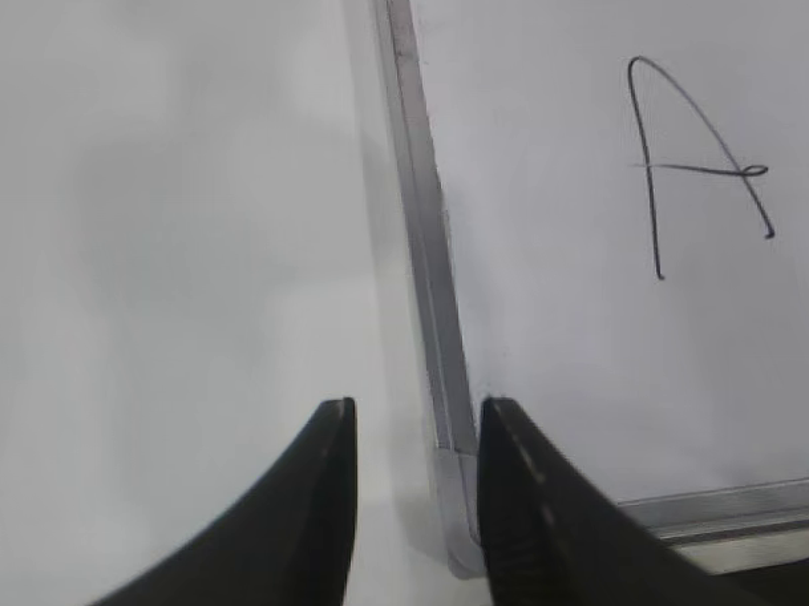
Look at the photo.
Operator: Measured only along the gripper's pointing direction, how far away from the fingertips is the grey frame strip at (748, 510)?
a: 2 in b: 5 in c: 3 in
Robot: b: 5 in
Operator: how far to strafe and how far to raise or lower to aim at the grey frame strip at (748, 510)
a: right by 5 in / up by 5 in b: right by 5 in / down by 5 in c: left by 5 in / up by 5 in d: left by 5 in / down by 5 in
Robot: b: right by 5 in / down by 5 in
